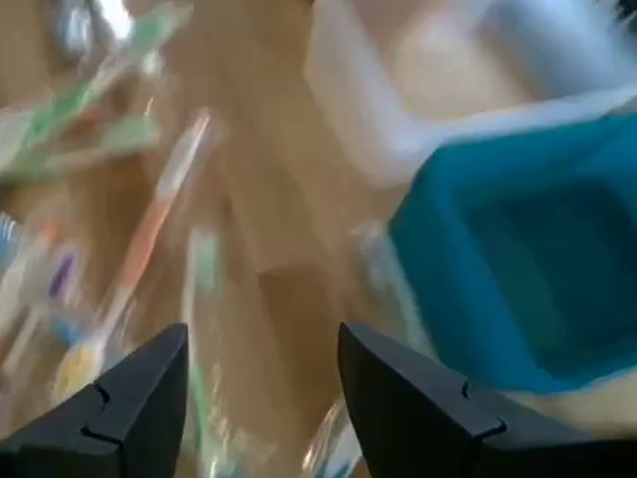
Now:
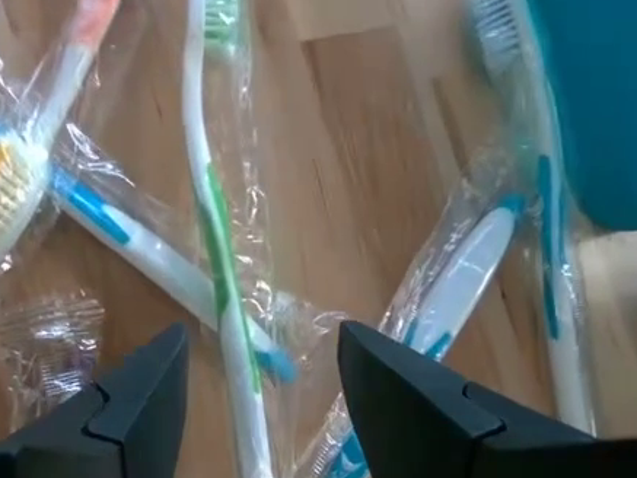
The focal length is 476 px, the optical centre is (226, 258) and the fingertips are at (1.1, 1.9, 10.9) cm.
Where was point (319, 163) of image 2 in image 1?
[268, 356]
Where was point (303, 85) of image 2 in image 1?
[256, 302]
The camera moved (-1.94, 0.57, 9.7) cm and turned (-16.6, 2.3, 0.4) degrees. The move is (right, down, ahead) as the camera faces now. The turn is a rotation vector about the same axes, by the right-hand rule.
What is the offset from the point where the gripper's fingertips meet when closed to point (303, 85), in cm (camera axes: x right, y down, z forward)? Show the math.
Match in image 1: (256, 302)
Lens distortion: small
Without the rotation = (256, 302) rotated by (16.6, -2.3, -0.4) degrees = (237, 163)
Disparity in y = 163 - 85 = 78 px
Pixels from centre = 163 - 258 = -95 px
Depth = (focal length * move down - pixels from centre * move ahead) / disparity = (476 * 0.57 - (-95) * 9.7) / 78 = (271.32 - (-921.5)) / 78 = 1192.82 / 78 = 15.3 cm
Right of the camera = (x - centre x) * depth / focal length = (303 - 226) * 15.3 / 476 = 2.5 cm
Down from the camera = (y - centre y) * depth / focal length = (85 - 258) * 15.3 / 476 = -5.6 cm
Offset = (right, down, depth) - fingertips = (2.5, -5.6, 15.3) - (1.1, 1.9, 10.9) = (1.4, -7.5, 4.4) cm
Between the fingers? no
